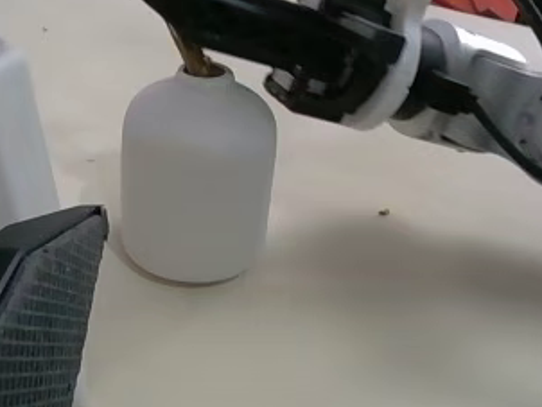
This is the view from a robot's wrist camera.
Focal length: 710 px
- Estimate depth: the short rounded vase. Answer in m. A rough figure will do. Digits only.
= 0.31
- Determine the physical width of the short rounded vase. Answer in m. A rough figure will do. Digits only.
= 0.07
